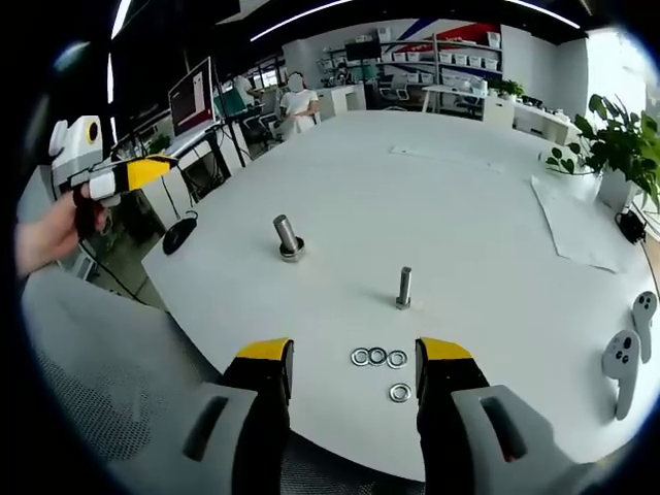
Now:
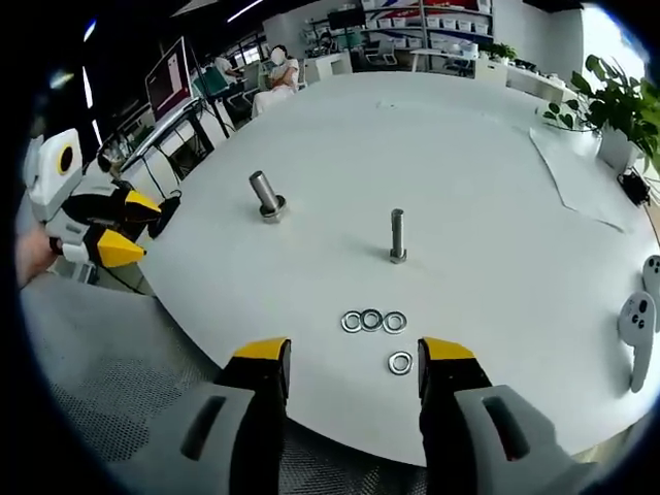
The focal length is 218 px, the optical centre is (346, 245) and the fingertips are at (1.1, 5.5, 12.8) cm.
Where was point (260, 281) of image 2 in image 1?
[277, 314]
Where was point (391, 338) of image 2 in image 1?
[393, 372]
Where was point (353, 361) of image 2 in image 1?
[359, 389]
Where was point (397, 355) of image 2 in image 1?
[397, 386]
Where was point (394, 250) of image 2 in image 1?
[400, 298]
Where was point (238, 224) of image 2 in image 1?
[257, 258]
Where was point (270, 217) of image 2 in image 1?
[289, 257]
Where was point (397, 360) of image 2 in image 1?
[397, 390]
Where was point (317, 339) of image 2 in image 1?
[327, 369]
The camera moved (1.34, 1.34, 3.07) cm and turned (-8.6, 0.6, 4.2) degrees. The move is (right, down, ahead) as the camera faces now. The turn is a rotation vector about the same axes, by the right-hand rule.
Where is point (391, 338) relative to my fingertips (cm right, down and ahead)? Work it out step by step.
Match in image 1: (393, 372)
Lens distortion: too large to triangulate
Depth by eye ≈ 16.1 cm
Right of the camera ≈ 3.6 cm
Down from the camera ≈ 7.5 cm
From the fingertips = (right, down, depth) - fingertips = (3.6, 7.5, 16.1) - (1.1, 5.5, 12.8) = (2.5, 2.0, 3.3) cm
If I closed now, would that point be between the fingertips? no
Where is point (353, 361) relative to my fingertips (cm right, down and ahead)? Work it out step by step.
Match in image 1: (359, 389)
Lens distortion: too large to triangulate
Depth by eye ≈ 15.6 cm
Right of the camera ≈ 0.6 cm
Down from the camera ≈ 9.2 cm
From the fingertips = (right, down, depth) - fingertips = (0.6, 9.2, 15.6) - (1.1, 5.5, 12.8) = (-0.5, 3.7, 2.8) cm
If I closed now, would that point be between the fingertips? no
